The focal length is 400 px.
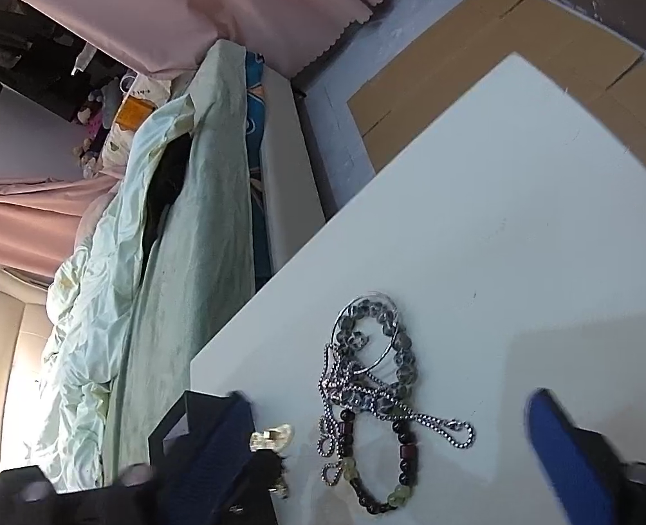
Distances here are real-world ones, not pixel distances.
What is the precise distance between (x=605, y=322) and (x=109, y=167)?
212.3cm

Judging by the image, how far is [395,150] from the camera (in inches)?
40.09

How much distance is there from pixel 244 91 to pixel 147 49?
1.689 ft

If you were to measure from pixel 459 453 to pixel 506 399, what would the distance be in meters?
0.037

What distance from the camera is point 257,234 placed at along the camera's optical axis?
776 millimetres

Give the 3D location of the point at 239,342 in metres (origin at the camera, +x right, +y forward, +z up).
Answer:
(-0.082, 0.368, -0.075)

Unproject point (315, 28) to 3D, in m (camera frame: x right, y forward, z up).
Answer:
(-0.065, 1.419, 0.955)

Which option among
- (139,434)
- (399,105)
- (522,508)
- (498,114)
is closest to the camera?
(522,508)

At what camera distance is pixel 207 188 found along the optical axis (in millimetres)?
723

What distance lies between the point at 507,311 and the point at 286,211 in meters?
0.711

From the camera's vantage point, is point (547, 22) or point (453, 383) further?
point (547, 22)

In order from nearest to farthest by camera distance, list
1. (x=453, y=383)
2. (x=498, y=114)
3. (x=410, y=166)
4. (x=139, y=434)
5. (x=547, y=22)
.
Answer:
(x=453, y=383)
(x=498, y=114)
(x=410, y=166)
(x=139, y=434)
(x=547, y=22)

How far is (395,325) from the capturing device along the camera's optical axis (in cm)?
22.0

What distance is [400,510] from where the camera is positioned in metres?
0.180

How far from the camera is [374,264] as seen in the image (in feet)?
0.843

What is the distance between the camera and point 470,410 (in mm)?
171

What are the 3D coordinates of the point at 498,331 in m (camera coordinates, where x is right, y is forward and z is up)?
(0.083, 0.173, -0.033)

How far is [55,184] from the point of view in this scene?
1692mm

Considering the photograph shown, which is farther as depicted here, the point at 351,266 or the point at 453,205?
the point at 351,266

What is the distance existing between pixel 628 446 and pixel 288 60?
5.562 ft

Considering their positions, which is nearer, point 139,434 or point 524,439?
point 524,439

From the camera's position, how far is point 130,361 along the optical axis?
0.718 m

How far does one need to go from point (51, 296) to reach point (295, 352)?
169.1cm
